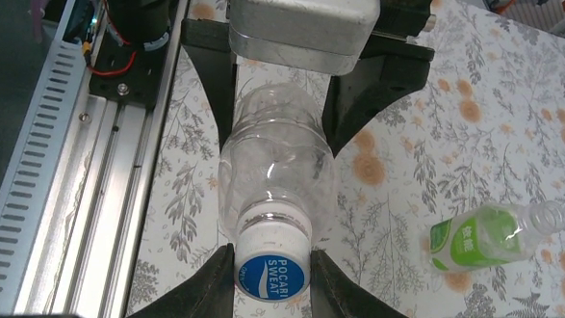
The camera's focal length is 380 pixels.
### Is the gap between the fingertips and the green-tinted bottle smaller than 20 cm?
no

